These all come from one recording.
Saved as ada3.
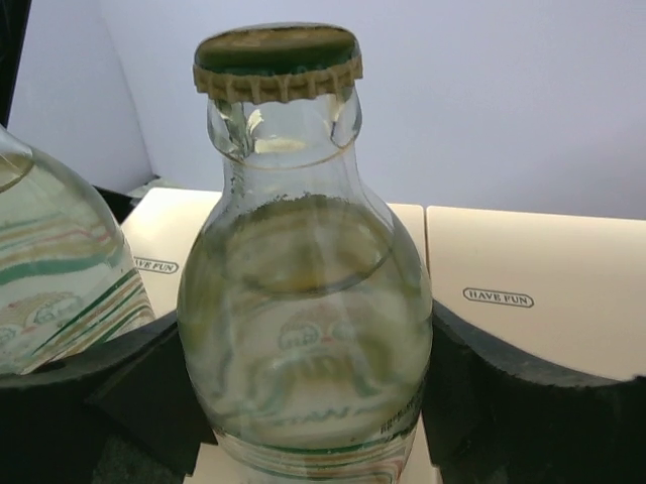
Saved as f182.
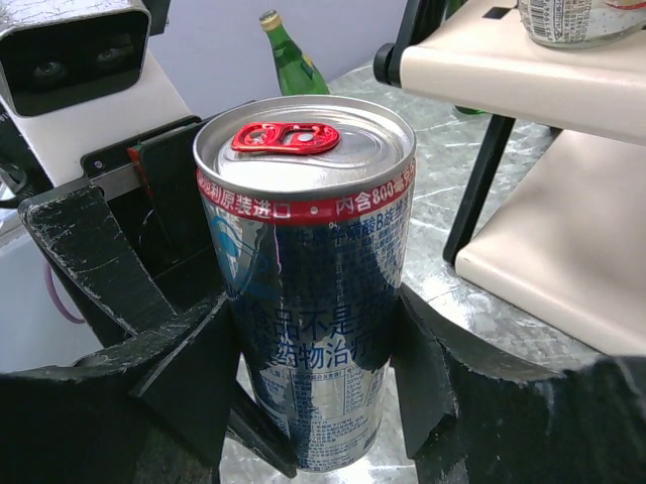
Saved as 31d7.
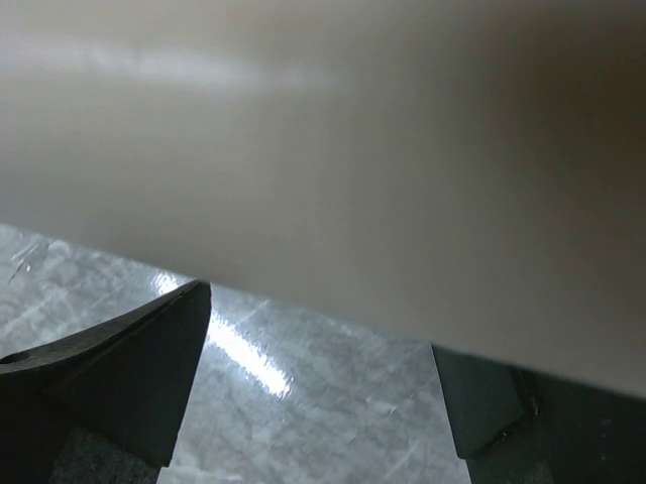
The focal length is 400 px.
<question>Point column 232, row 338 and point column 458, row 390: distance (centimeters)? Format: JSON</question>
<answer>{"result_cm": 18.4}</answer>
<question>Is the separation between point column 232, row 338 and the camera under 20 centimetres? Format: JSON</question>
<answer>{"result": false}</answer>
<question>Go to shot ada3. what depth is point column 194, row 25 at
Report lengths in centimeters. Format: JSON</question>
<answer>{"result_cm": 55.4}</answer>
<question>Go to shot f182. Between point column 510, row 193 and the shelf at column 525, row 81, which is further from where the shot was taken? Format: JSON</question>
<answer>{"result": "point column 510, row 193"}</answer>
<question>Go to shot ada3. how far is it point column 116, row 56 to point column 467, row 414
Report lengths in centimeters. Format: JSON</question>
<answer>{"result_cm": 83.9}</answer>
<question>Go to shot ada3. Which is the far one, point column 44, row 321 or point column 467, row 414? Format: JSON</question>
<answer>{"result": "point column 44, row 321"}</answer>
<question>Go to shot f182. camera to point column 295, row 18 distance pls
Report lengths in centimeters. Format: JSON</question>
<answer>{"result_cm": 69.8}</answer>
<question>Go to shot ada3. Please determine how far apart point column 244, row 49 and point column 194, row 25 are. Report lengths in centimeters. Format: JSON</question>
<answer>{"result_cm": 58.1}</answer>
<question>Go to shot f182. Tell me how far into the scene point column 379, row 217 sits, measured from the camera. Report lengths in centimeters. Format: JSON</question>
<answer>{"result_cm": 8.3}</answer>
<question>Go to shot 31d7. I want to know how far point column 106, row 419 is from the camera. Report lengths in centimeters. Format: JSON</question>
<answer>{"result_cm": 8.3}</answer>
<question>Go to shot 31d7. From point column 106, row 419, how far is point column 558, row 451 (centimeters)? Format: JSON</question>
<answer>{"result_cm": 8.7}</answer>
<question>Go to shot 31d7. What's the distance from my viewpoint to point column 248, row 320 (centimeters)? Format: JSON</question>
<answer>{"result_cm": 26.3}</answer>
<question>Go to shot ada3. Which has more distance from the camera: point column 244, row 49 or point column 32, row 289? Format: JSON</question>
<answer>{"result": "point column 32, row 289"}</answer>
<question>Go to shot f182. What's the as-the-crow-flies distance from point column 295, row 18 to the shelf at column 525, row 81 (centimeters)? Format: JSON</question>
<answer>{"result_cm": 61.8}</answer>
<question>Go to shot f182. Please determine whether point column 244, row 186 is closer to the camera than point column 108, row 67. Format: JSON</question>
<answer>{"result": true}</answer>
